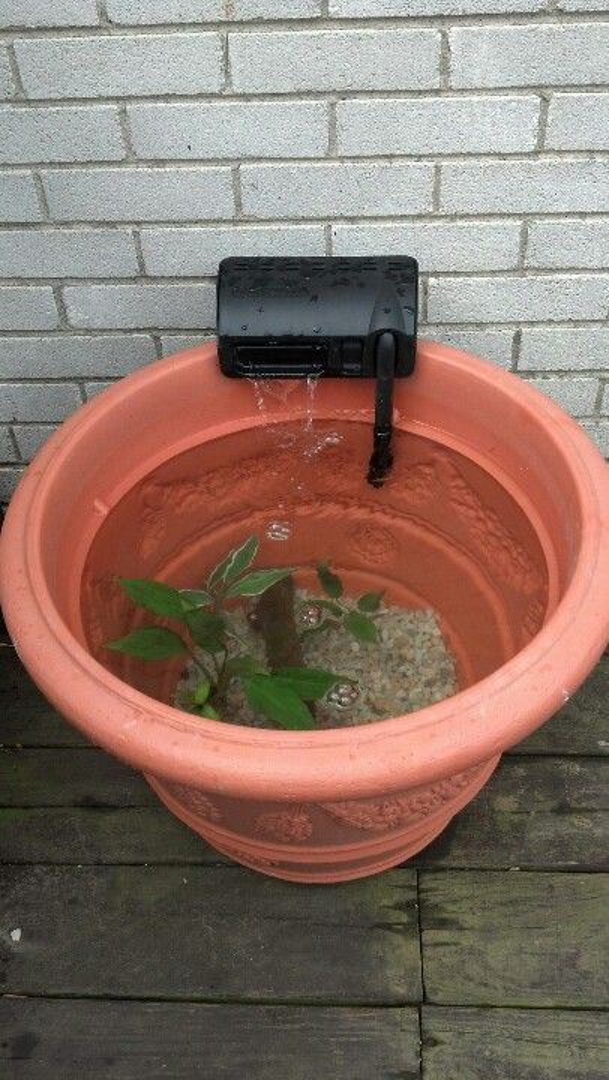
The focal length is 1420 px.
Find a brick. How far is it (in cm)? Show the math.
Location: (335, 60)
Edge pixels: (231, 62), (438, 59)
Apparent size = √((438 − 231)² + (62 − 59)²) = 207 px
Real size ≈ 18.9 cm
Depth = focal length × real size ÷ apparent size = 1420 × 18.9 ÷ 207 = 129.7 cm
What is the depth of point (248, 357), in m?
1.33
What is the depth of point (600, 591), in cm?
116.2
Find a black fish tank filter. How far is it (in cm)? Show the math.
Location: (323, 326)
Edge pixels: (218, 290), (413, 359)
Apparent size = √((413 − 218)² + (359 − 290)²) = 207 px
Real size ≈ 19.1 cm
Depth = focal length × real size ÷ apparent size = 1420 × 19.1 ÷ 207 = 131.0 cm
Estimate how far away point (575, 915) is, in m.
1.39
